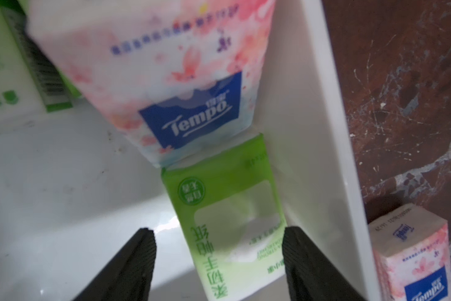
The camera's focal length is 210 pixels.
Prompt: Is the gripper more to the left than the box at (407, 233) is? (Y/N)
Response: Y

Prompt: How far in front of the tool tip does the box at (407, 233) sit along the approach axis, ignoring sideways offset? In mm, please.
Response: Still 30 mm.

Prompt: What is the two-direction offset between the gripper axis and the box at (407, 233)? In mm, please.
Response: Shift 128 mm right and 40 mm down.

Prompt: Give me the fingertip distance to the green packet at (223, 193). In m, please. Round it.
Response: Around 0.02 m, I'd say.

